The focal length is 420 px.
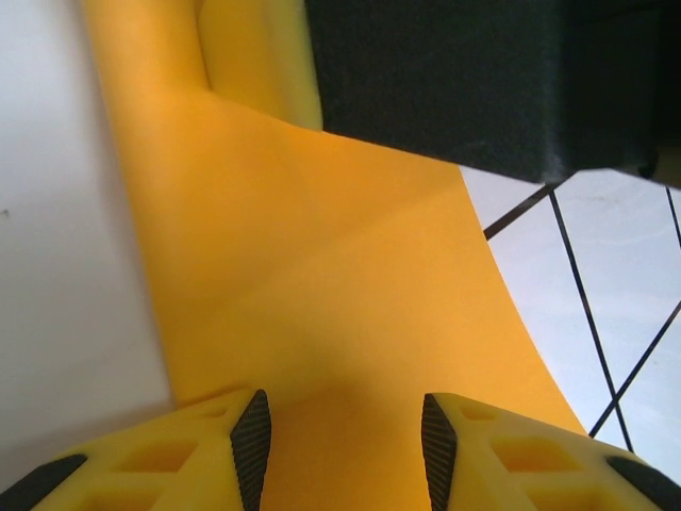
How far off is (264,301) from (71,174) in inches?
1.81

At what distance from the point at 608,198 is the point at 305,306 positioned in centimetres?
15.4

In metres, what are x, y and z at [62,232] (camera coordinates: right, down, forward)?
(-0.051, -0.005, 0.076)

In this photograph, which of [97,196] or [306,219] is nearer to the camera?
[97,196]

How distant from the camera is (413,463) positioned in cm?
12.0

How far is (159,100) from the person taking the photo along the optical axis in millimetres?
85

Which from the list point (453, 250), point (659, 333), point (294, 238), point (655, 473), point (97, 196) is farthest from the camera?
point (659, 333)

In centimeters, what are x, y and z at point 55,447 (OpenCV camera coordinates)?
(-5.1, 3.4, 7.5)

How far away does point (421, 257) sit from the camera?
12.3 centimetres

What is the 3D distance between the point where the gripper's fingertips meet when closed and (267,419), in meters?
0.018

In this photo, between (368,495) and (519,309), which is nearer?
(368,495)

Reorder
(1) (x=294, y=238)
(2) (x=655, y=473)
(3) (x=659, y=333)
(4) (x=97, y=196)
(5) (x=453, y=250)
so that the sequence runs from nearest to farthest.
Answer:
(2) (x=655, y=473), (4) (x=97, y=196), (1) (x=294, y=238), (5) (x=453, y=250), (3) (x=659, y=333)

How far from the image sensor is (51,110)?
76 mm

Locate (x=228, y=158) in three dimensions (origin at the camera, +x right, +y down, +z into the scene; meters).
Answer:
(-0.024, -0.022, 0.093)

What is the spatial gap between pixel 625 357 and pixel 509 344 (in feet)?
0.277

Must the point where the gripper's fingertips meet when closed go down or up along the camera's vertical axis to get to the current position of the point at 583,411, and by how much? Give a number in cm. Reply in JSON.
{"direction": "down", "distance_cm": 2.8}

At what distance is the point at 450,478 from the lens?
0.235ft

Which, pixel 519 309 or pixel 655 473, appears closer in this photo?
pixel 655 473

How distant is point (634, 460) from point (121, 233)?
96 millimetres

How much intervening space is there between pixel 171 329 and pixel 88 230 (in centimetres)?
2.5

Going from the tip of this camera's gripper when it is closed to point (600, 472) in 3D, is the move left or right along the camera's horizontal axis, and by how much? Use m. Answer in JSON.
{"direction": "right", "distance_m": 0.036}

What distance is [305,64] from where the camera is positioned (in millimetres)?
59

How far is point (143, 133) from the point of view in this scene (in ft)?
0.275

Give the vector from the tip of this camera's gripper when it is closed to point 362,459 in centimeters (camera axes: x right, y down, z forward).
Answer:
(0.5, 1.9, 1.7)

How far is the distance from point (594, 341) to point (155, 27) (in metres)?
0.188

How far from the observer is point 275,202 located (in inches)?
3.90

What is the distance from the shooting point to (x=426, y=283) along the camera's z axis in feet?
0.407
